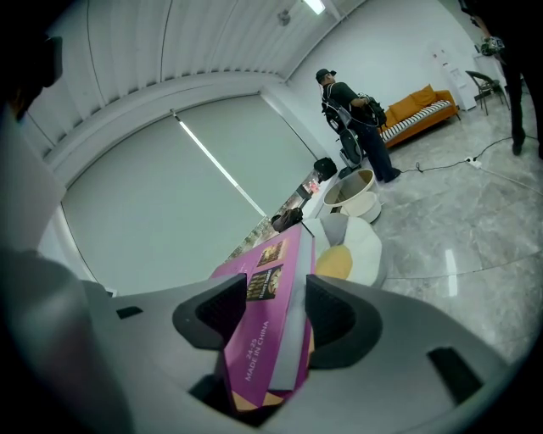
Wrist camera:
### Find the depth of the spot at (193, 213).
1.09 meters

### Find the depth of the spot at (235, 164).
1.42 meters

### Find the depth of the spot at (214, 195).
1.23 meters

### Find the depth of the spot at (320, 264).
1.01 meters

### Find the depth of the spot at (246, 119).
1.67 meters

